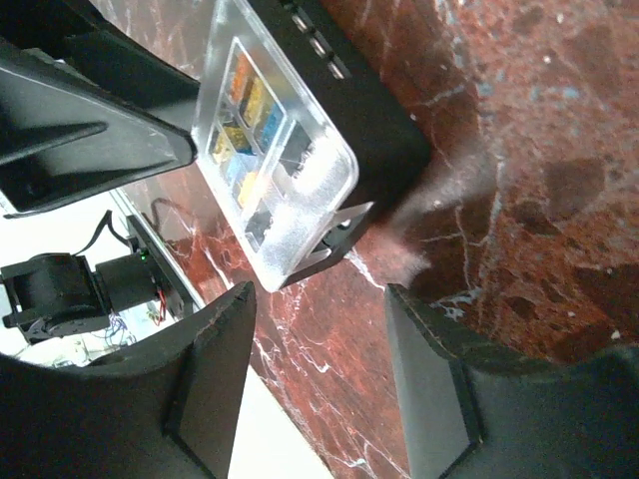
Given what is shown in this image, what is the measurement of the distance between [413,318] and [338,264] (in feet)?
0.270

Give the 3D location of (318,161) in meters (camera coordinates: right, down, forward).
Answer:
(-0.001, -0.025, 0.118)

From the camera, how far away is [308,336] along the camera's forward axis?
230 millimetres

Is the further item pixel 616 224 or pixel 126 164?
pixel 126 164

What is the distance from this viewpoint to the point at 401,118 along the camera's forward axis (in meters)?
0.125

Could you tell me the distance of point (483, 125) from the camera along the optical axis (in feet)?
0.359

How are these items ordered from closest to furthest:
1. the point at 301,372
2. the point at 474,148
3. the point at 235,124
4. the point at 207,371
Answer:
the point at 207,371, the point at 474,148, the point at 235,124, the point at 301,372

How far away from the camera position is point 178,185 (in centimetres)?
34.3

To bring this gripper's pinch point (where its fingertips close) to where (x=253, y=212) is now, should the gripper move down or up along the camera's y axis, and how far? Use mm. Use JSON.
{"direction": "up", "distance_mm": 30}

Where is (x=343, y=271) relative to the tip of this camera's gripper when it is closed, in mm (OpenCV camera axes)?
(16, -4, 34)

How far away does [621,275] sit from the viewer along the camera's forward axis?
9.3 centimetres

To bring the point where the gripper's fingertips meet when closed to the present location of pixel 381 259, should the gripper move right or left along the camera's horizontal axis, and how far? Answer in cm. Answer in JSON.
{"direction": "right", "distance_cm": 3.0}

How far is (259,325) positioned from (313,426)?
78mm

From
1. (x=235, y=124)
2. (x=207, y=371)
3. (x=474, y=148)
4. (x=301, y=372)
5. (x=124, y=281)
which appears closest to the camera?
(x=207, y=371)

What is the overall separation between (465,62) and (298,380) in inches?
8.45

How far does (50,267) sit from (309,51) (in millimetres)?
398

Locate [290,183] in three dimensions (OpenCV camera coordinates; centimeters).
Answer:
(-1.1, -2.0, 13.3)

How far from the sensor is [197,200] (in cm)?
31.4

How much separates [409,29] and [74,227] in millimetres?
767

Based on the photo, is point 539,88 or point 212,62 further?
point 212,62

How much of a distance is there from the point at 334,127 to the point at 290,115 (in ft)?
0.068

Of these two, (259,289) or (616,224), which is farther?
(259,289)

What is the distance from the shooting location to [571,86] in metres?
0.090

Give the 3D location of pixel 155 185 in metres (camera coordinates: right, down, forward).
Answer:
(-0.173, -0.060, 0.404)

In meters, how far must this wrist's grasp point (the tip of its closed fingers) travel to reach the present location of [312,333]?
0.083

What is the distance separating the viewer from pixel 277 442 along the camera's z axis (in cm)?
33.0

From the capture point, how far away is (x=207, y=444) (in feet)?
0.287
